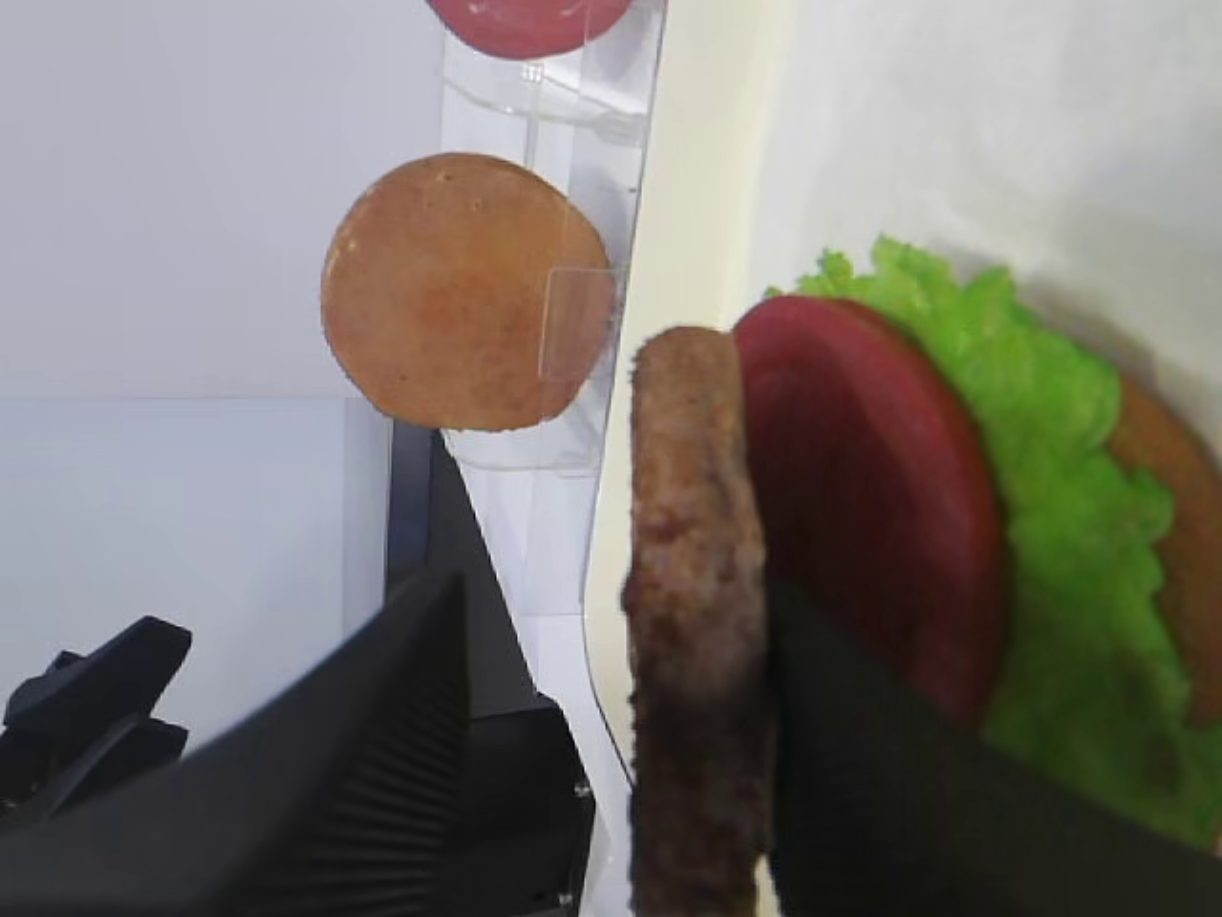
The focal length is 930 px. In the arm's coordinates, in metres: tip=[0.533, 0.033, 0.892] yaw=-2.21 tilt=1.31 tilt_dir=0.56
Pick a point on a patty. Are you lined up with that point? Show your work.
Patty: pixel (697, 633)
Where the gripper would land if lowered straight down: (896, 604)
Offset right in the image ≈ 0.023 m (measured parallel to the ground, though from here the point appears left of the landing spot)
Offset up in the image ≈ 0.004 m
Image right, in the arm's axes = (cos(yaw), sin(yaw)) = (cos(-2.21), sin(-2.21)) = (-0.597, -0.803)
Image up, in the arm's axes = (-sin(yaw), cos(yaw)) = (0.803, -0.597)
Move = offset right * image right + offset up * image up = 0.023 * (-0.597, -0.803) + 0.004 * (0.803, -0.597) = (-0.011, -0.021) m
Goal = tip + move = (0.533, 0.033) + (-0.011, -0.021) = (0.522, 0.012) m
Distance to move = sqrt((-0.011)^2 + (-0.021)^2) = 0.024 m
Lined up (within 0.02 m)? 0.024 >= 0.02, so no
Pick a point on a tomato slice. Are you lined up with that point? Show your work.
Tomato slice: pixel (869, 497)
Where the gripper would land if lowered straight down: (896, 604)
Offset right in the image ≈ -0.006 m
Offset up in the image ≈ 0.015 m
Image right, in the arm's axes = (cos(yaw), sin(yaw)) = (cos(-2.21), sin(-2.21)) = (-0.597, -0.803)
Image up, in the arm's axes = (-sin(yaw), cos(yaw)) = (0.803, -0.597)
Move = offset right * image right + offset up * image up = -0.006 * (-0.597, -0.803) + 0.015 * (0.803, -0.597) = (0.016, -0.004) m
Goal = tip + move = (0.533, 0.033) + (0.016, -0.004) = (0.549, 0.029) m
Distance to move = sqrt(0.016^2 + (-0.004)^2) = 0.016 m
Lined up (within 0.02 m)? 0.016 < 0.02, so yes
